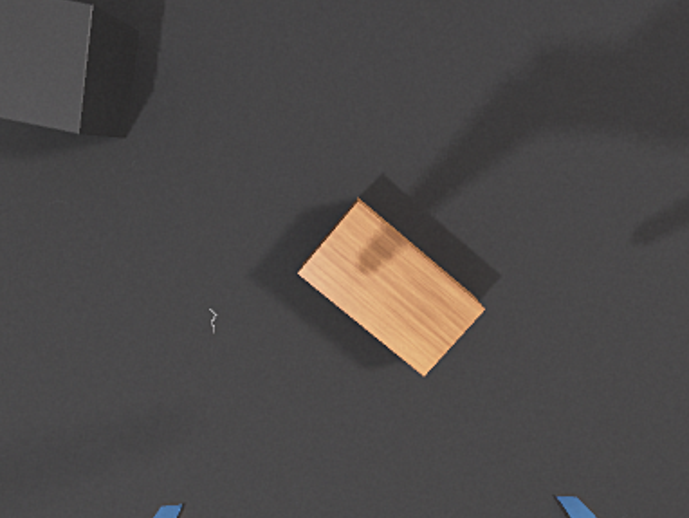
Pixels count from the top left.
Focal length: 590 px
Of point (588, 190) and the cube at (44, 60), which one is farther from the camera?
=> Point (588, 190) is further.
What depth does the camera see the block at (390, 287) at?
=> Maybe 0.25 m.
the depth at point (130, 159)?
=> Close to 0.27 m.
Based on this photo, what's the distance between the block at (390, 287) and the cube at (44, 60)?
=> Looks like 0.15 m.
